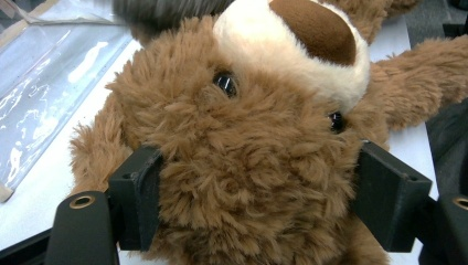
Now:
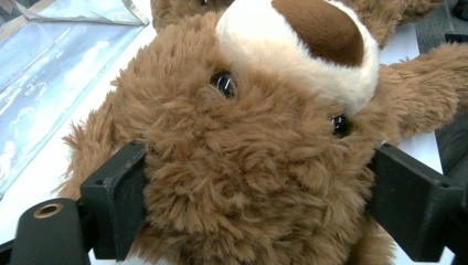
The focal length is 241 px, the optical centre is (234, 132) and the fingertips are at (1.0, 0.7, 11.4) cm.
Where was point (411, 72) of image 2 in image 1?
[396, 69]
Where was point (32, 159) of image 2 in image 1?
[40, 156]
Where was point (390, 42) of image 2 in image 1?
[377, 38]
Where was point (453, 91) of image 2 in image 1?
[436, 86]
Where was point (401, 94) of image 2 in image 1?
[387, 91]
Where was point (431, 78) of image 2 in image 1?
[415, 75]
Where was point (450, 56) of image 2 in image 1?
[433, 52]
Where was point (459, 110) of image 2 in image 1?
[443, 104]
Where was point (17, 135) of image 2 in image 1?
[24, 134]
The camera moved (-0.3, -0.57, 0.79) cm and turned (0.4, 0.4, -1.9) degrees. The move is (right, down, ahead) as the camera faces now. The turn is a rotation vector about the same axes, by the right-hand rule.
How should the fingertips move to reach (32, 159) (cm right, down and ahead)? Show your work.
In image 1: (40, 156)
Lens distortion: small
Corrected for the turn = (40, 156) rotated by (-0.4, -0.4, 1.9) degrees = (36, 151)
Shift in y = 151 - 159 = -8 px, too small to triangulate
Estimated depth: about 20.3 cm
Right of the camera: about -17.2 cm
Down from the camera: about 2.3 cm
Offset = (right, down, depth) - fingertips = (-17.2, 2.3, 20.3) - (1.0, 0.7, 11.4) = (-18.2, 1.6, 8.9) cm
Between the fingers? no
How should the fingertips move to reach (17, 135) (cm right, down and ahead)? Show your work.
In image 1: (24, 134)
Lens distortion: small
Corrected for the turn = (24, 134) rotated by (-0.4, -0.4, 1.9) degrees = (21, 129)
Shift in y = 129 - 135 = -6 px, too small to triangulate
Estimated depth: about 22.1 cm
Right of the camera: about -20.2 cm
Down from the camera: about 0.2 cm
Offset = (right, down, depth) - fingertips = (-20.2, 0.2, 22.1) - (1.0, 0.7, 11.4) = (-21.2, -0.5, 10.7) cm
Between the fingers? no
